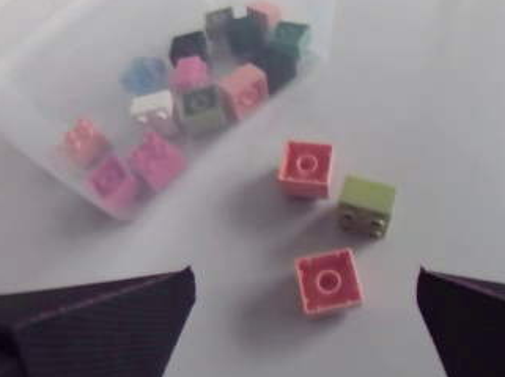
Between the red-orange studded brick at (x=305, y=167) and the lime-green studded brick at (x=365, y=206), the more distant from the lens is the red-orange studded brick.
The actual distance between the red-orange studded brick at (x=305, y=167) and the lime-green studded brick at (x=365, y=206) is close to 5.5 cm.
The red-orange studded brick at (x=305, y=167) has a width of 3.2 cm.
